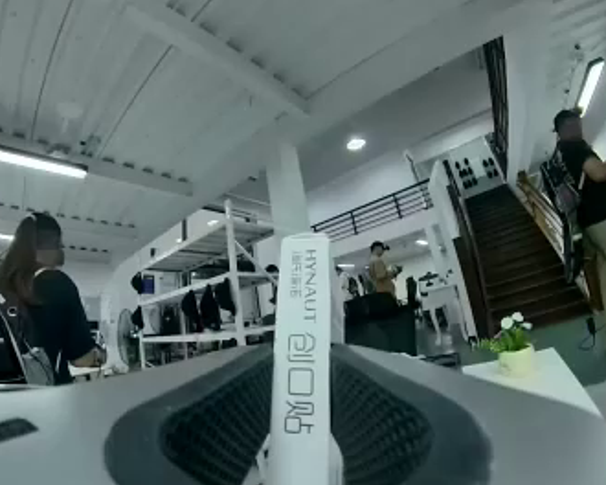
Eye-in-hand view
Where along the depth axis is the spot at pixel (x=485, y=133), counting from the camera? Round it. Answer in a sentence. The distance between the lens and the spot at pixel (x=485, y=133) is 654 cm.
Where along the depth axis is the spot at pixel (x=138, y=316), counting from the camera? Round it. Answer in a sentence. The distance between the lens and the spot at pixel (x=138, y=316) is 304 cm.
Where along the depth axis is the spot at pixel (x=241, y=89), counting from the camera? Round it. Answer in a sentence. The distance between the lens and the spot at pixel (x=241, y=89) is 209 cm.
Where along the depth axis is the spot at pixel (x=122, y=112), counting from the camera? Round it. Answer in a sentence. The distance between the lens and the spot at pixel (x=122, y=112) is 204 cm.
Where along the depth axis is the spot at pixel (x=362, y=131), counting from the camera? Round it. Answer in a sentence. The distance between the lens and the spot at pixel (x=362, y=131) is 717 cm.
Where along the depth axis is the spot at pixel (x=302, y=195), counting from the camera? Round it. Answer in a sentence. The distance between the lens and the spot at pixel (x=302, y=195) is 251 cm.
